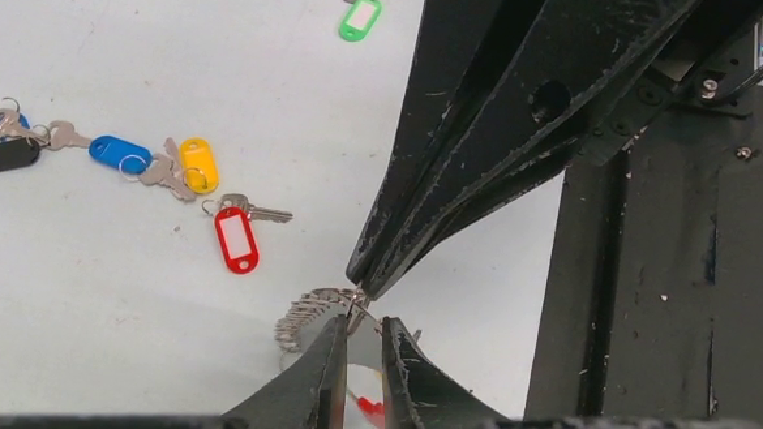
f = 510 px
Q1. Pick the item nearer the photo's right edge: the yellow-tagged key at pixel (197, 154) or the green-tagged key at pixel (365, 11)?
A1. the green-tagged key

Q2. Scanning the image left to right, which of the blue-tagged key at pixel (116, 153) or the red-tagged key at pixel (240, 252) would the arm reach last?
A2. the red-tagged key

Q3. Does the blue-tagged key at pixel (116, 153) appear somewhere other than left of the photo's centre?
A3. no

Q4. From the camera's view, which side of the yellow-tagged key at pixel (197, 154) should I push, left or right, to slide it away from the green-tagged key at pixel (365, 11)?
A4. right

